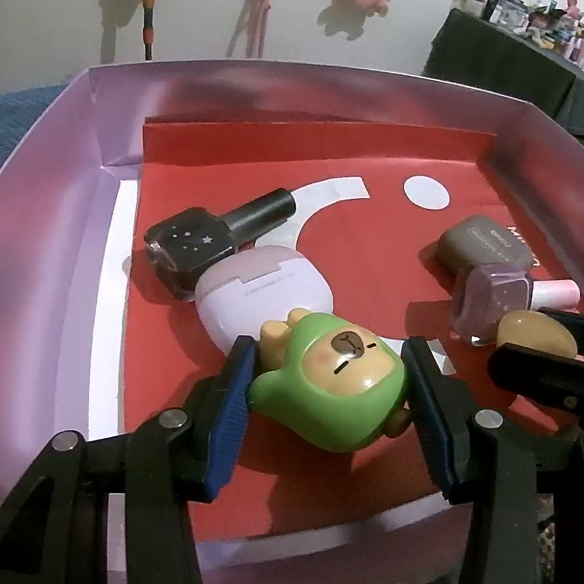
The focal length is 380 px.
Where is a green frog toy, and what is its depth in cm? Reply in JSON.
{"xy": [333, 379], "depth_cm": 9.2}
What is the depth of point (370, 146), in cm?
24.7
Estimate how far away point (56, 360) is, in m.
0.116
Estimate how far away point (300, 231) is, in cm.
19.6
